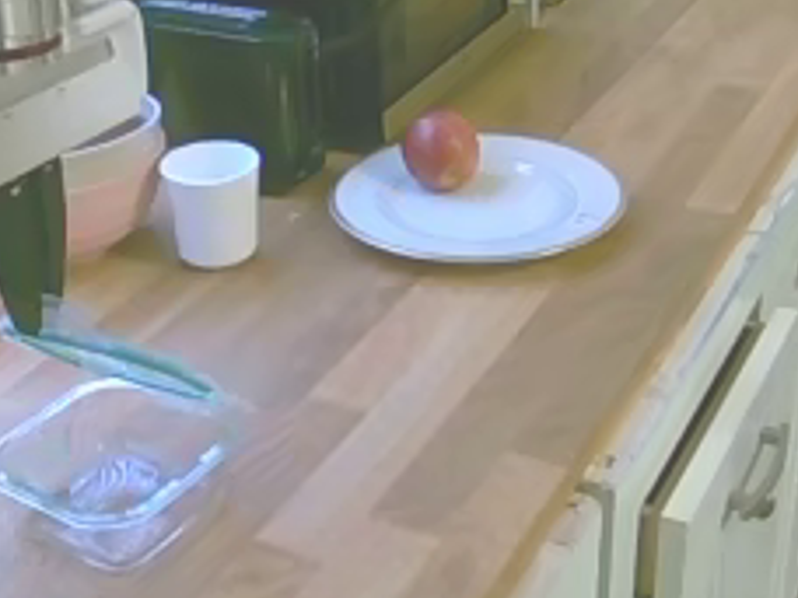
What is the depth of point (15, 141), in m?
0.715
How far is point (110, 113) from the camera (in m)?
0.779
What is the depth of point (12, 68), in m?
0.707
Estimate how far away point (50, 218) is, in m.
0.762
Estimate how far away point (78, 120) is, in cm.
75.6
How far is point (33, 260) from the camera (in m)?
0.755
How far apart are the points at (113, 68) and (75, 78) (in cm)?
3.3
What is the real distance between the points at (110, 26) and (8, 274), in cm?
14.9
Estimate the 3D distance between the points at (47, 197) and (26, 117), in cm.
5.6
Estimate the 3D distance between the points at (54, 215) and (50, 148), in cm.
4.2
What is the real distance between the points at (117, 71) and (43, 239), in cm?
10.3
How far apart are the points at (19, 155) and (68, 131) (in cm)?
4.0
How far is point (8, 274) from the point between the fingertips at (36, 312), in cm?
3.3
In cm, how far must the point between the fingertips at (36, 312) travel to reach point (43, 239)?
4.8
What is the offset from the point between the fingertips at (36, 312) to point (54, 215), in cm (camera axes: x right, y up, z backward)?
1.4, 5.6, 2.0
